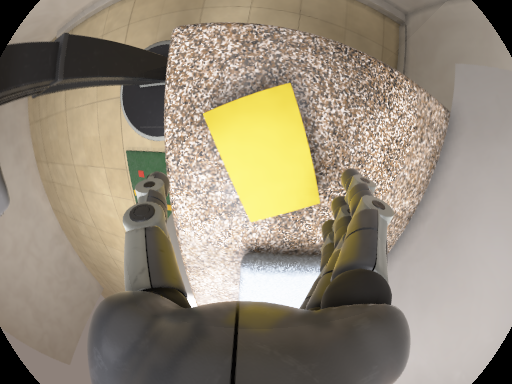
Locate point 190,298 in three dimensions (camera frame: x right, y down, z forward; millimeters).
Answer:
(-271, 441, 594)

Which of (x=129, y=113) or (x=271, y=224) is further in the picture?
(x=129, y=113)

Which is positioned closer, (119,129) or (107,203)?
(119,129)

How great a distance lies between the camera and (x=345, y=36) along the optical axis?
71.9cm

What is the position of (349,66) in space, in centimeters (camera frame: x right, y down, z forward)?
(10.9, -14.6, 14.5)

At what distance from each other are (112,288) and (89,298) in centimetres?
84.2

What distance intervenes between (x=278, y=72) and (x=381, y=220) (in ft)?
0.562

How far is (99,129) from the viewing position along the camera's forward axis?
1.044 meters

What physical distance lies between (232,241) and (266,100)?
21.7 centimetres

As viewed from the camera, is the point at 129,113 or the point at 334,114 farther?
the point at 129,113

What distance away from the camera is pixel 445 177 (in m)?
0.171

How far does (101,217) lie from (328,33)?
113.16 inches

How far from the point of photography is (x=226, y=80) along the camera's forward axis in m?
0.162

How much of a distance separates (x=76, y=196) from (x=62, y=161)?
508 millimetres

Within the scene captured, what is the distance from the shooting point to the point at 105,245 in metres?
1.839

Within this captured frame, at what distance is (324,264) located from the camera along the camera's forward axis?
126mm

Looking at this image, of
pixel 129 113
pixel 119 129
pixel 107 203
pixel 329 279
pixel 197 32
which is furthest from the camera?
pixel 107 203

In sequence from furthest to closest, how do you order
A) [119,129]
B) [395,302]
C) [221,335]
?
[119,129], [395,302], [221,335]

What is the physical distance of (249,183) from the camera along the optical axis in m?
0.191

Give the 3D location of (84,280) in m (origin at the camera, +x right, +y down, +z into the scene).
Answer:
(-4.061, 2.095, 2.284)

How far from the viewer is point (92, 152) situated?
3.765 ft

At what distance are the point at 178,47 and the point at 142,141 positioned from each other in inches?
50.71

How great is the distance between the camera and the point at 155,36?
72.5 cm
